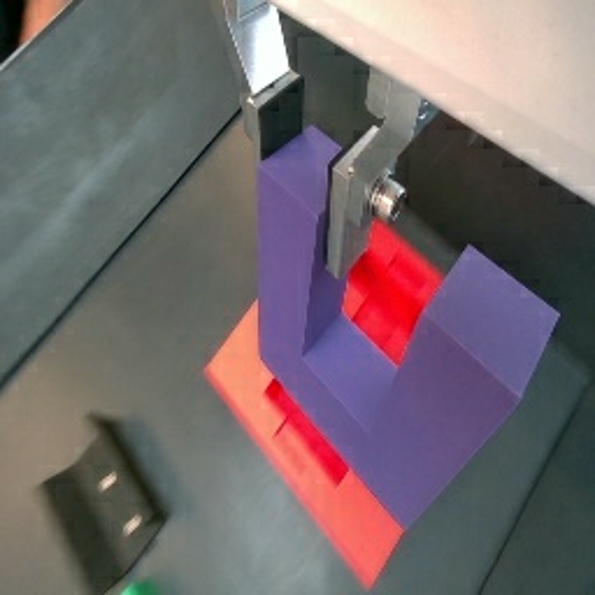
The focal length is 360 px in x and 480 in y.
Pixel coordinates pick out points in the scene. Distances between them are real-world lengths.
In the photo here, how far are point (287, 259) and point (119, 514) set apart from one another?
39.0cm

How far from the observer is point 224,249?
19.95 inches

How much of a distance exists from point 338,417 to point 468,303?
0.078 metres

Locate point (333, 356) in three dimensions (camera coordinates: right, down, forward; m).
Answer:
(0.021, 0.022, 0.175)

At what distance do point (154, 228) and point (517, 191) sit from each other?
46.3 centimetres

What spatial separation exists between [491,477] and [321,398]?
0.310 meters

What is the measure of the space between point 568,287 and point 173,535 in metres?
0.475

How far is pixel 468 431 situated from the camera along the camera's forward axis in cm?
11.1

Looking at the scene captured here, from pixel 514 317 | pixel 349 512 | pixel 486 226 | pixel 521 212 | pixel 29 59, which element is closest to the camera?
pixel 514 317

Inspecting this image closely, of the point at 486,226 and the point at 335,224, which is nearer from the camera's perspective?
the point at 335,224

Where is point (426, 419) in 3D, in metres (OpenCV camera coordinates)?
(0.046, 0.031, 0.123)

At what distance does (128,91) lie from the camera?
19.94 inches

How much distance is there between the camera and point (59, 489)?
41.3cm

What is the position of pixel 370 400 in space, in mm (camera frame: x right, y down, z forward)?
(36, 35, 165)

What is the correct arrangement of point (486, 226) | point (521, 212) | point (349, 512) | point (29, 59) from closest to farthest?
point (349, 512), point (521, 212), point (486, 226), point (29, 59)

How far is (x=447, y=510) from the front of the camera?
38.0 centimetres

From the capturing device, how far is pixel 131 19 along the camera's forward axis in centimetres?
49.8

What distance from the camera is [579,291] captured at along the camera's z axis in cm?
37.0

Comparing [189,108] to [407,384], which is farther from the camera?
[189,108]

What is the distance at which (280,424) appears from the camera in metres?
0.376

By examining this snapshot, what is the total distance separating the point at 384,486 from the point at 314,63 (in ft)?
1.456

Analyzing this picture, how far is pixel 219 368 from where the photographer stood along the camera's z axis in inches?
15.81

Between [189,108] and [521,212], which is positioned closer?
[521,212]
